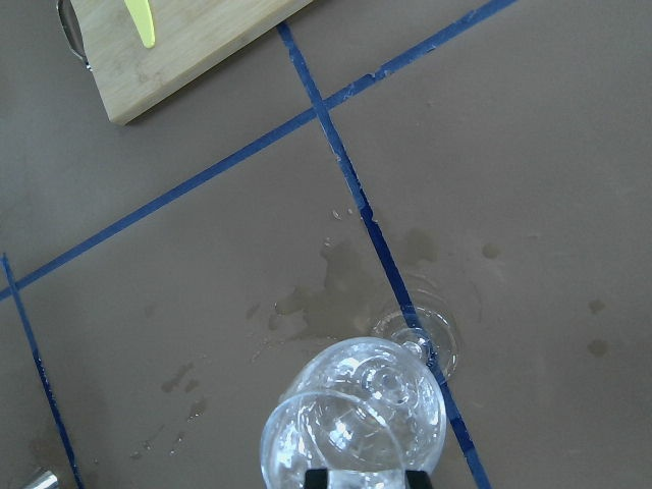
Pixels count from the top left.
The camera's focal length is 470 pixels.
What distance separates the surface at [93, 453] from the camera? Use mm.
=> 488 mm
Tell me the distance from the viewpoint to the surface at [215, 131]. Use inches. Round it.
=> 17 in
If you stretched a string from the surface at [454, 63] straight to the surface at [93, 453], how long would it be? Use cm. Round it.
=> 51 cm
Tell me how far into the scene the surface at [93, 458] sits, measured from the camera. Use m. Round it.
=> 0.49 m
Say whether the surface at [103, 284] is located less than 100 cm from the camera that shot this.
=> yes
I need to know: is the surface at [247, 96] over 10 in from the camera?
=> yes
